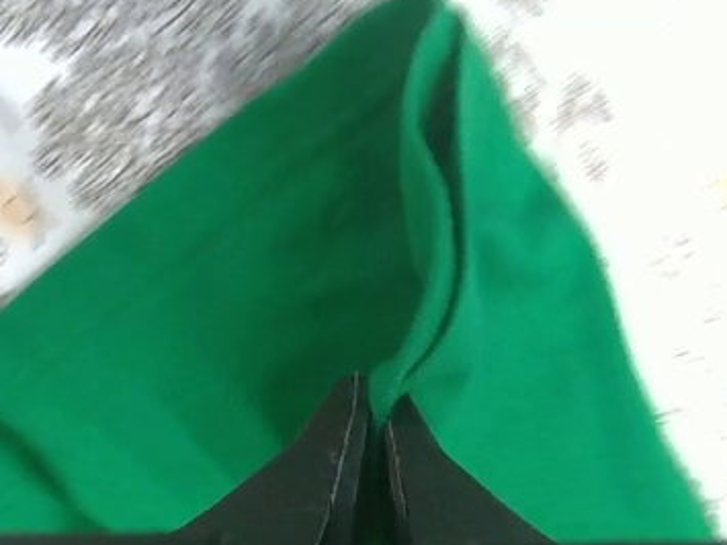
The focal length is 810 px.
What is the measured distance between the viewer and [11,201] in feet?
0.651

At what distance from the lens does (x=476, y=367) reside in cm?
21.4

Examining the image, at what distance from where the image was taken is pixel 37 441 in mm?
224

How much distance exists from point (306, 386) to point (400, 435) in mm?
106

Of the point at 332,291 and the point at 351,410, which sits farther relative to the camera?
the point at 332,291

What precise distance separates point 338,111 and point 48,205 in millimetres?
75

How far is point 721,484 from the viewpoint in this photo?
242mm

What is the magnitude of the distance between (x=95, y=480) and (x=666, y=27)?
0.193 metres

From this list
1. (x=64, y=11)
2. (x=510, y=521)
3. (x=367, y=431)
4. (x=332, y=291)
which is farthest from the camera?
(x=332, y=291)

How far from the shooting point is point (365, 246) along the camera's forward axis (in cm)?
20.2

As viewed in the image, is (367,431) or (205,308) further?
(205,308)

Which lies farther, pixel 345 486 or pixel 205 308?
pixel 205 308

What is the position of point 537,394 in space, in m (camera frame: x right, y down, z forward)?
(0.048, 0.034, 0.219)

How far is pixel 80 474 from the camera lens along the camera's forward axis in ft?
0.747

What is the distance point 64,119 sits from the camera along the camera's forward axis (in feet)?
0.627

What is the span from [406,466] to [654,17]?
137 millimetres

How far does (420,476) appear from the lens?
0.096 m

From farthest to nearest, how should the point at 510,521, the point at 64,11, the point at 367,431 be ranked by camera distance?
the point at 64,11, the point at 367,431, the point at 510,521

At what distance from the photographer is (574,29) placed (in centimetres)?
18.8

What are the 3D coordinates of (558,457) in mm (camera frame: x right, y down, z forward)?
(56, 53, 227)

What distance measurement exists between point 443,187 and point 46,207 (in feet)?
0.320

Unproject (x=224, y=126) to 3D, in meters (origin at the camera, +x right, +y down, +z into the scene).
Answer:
(-0.033, -0.034, 0.192)

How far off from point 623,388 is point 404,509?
0.153 metres
